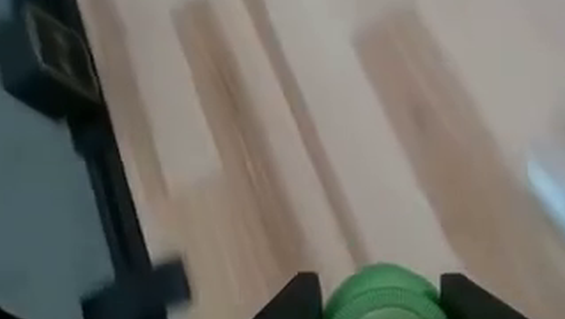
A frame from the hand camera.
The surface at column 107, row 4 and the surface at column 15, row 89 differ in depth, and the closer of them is the surface at column 15, row 89.
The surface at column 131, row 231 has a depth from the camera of thirty-two centimetres.
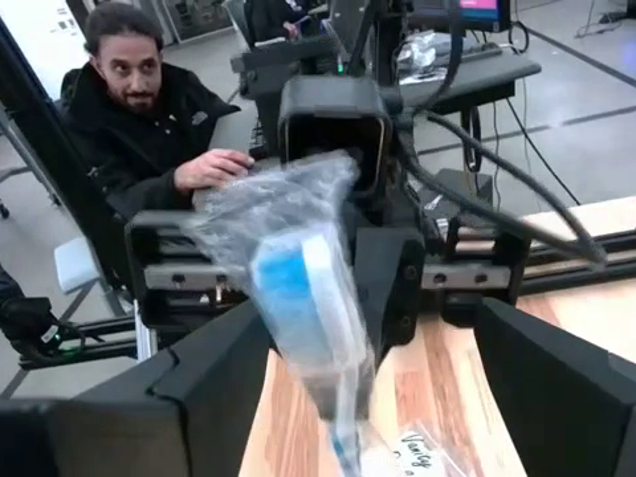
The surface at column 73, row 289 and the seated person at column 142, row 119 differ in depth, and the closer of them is the surface at column 73, row 289.
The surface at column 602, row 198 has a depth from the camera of two hundred one centimetres.
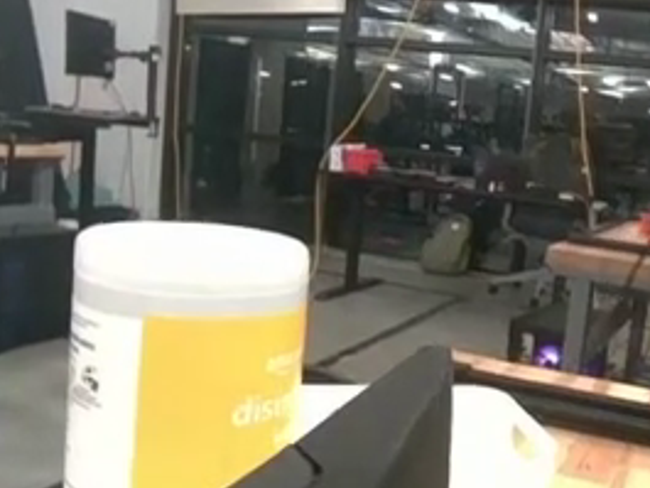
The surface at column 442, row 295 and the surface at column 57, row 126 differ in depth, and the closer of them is the surface at column 57, row 126.
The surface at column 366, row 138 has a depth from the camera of five hundred twenty-two centimetres.
